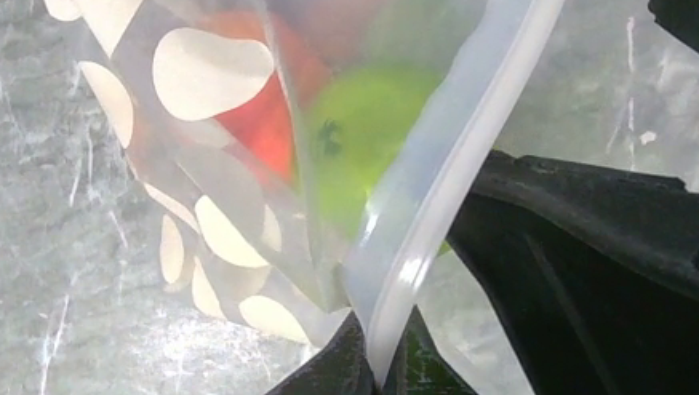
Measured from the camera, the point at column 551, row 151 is 355 mm away.
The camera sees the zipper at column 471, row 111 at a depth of 99 mm.
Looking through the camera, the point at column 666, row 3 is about 170 mm away.
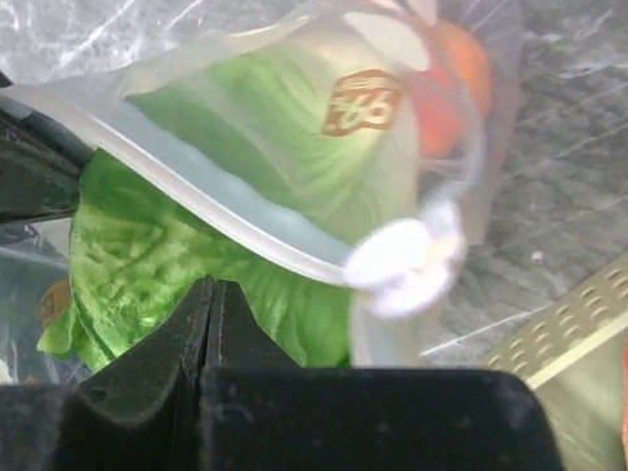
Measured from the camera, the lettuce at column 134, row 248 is 136 mm away.
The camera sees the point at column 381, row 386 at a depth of 35 mm.
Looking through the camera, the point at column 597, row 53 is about 299 mm away.
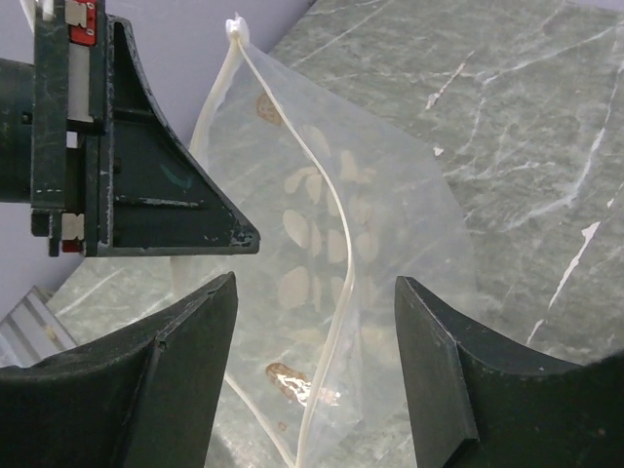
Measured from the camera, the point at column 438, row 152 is 482 mm away.
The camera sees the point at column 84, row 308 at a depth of 550 mm.
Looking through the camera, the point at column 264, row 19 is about 647 mm away.
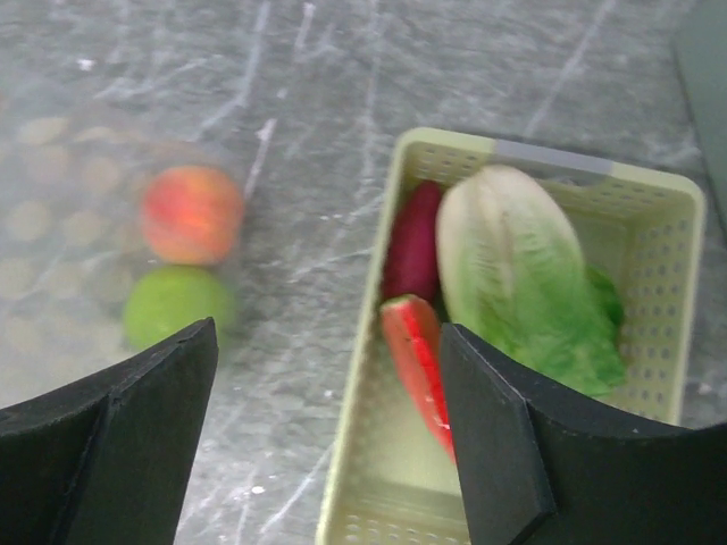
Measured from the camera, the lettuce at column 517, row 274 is 308 mm away.
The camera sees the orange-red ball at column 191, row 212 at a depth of 346 mm.
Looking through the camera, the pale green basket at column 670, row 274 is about 345 mm away.
